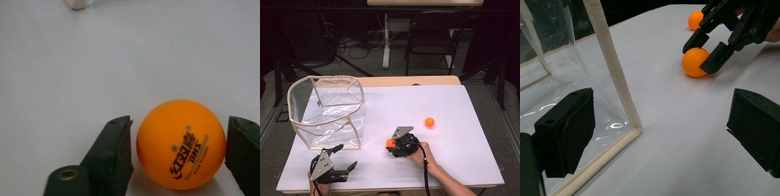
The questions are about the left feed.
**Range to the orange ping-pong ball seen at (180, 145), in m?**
The depth is 0.081 m.

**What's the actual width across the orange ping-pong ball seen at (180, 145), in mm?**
Maybe 34 mm.

